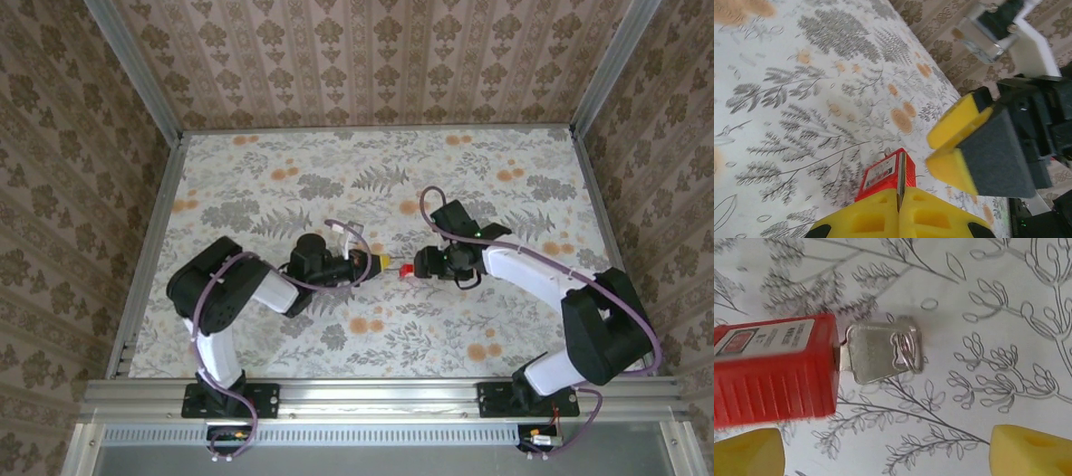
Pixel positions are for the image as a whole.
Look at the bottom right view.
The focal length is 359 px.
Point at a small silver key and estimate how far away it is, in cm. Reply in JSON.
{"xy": [880, 350], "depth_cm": 14.4}
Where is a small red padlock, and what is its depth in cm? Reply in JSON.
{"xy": [752, 373], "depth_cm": 9.8}
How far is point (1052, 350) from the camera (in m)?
0.127
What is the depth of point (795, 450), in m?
0.163
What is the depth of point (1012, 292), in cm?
12.7
